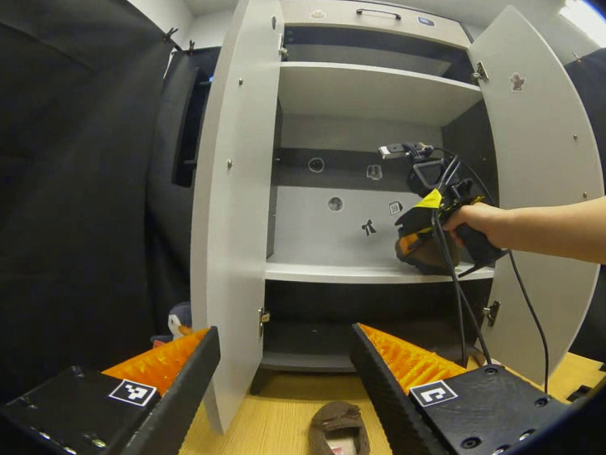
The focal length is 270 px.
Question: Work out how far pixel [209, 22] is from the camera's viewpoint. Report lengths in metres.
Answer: 1.148 m

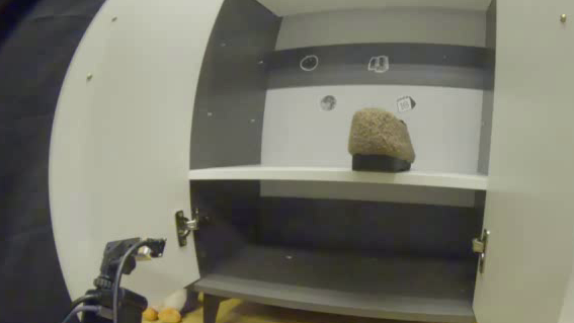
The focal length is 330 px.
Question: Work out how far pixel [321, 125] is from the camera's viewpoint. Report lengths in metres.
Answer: 0.735 m

